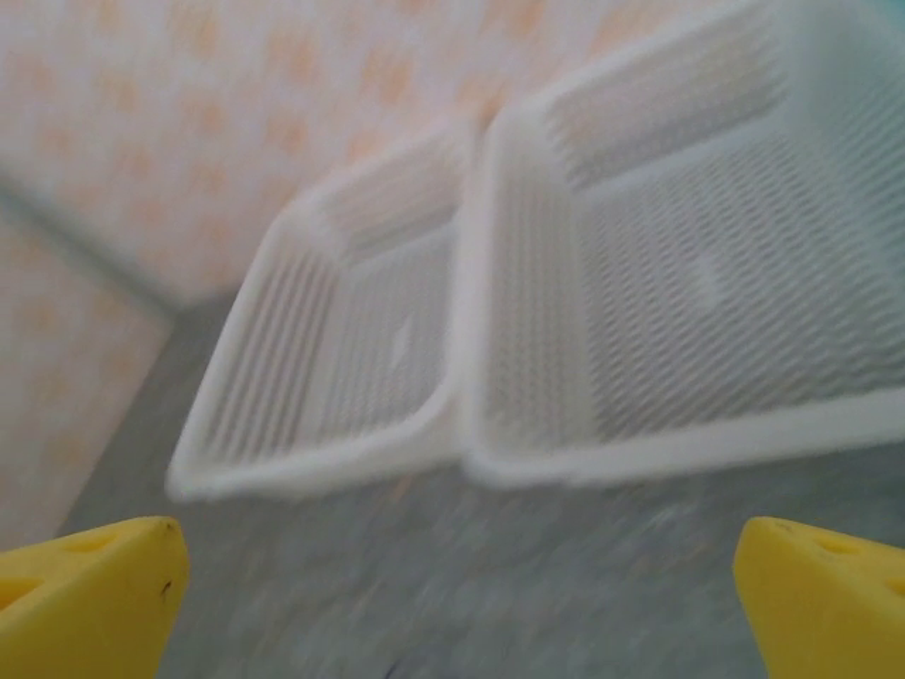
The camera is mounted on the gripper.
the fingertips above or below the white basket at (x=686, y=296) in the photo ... below
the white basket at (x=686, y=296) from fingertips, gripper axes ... right by 159 mm, down by 71 mm, forward by 289 mm
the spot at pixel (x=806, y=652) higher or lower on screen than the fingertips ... lower
